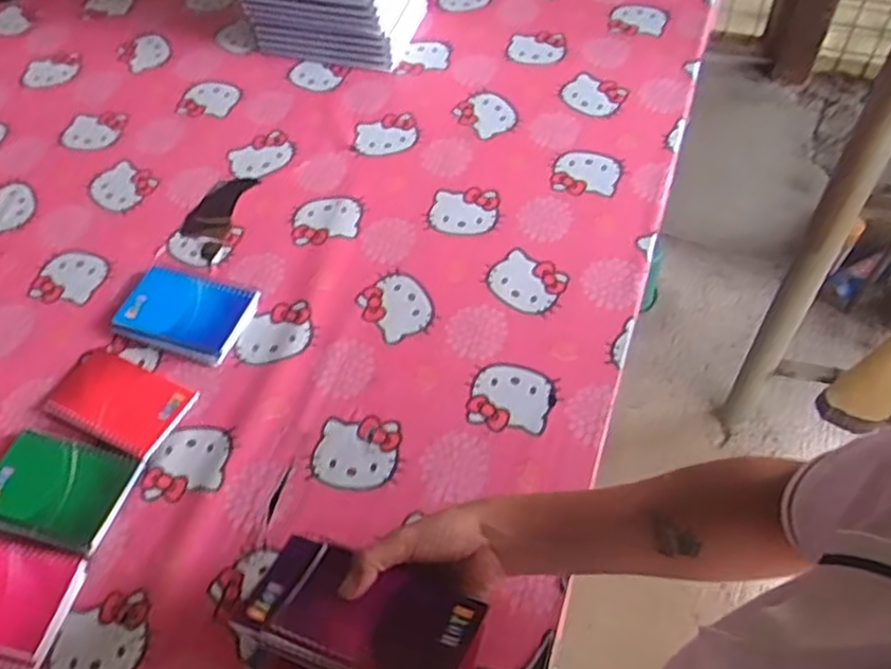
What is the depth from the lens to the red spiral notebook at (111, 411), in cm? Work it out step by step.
Edge pixels: (64, 375), (173, 430)
Physical size parallel to the image plane ≈ 11.8 cm
Apparent size = √((173 − 64)² + (430 − 375)²) = 122 px
Focal length ≈ 760 px
Distance from the camera = focal length × physical size / apparent size = 760 × 11.8 / 122 = 73.5 cm
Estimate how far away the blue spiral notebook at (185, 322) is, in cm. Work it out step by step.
Edge pixels: (126, 296), (243, 331)
Physical size parallel to the image plane ≈ 12.8 cm
Apparent size = √((243 − 126)² + (331 − 296)²) = 122 px
Distance from the camera = focal length × physical size / apparent size = 760 × 12.8 / 122 = 79.7 cm
